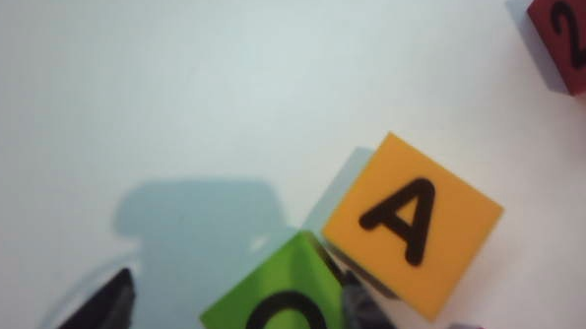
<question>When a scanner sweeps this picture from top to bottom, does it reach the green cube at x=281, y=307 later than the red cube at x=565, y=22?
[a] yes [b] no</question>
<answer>a</answer>
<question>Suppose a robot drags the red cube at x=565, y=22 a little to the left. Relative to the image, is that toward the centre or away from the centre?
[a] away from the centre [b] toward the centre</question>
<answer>b</answer>
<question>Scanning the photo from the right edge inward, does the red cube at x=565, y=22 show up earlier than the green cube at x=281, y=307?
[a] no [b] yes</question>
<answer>b</answer>
